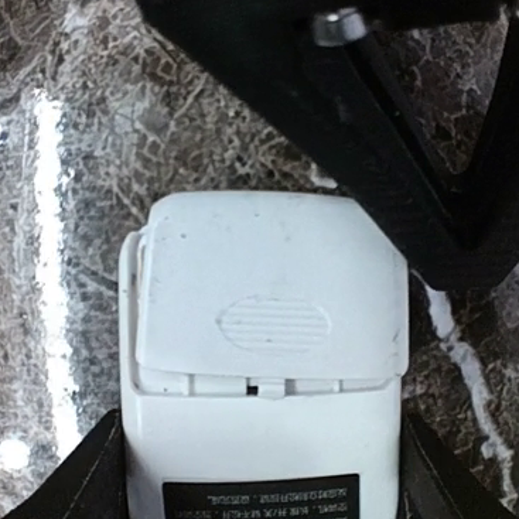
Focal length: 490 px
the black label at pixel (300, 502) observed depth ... 8cm
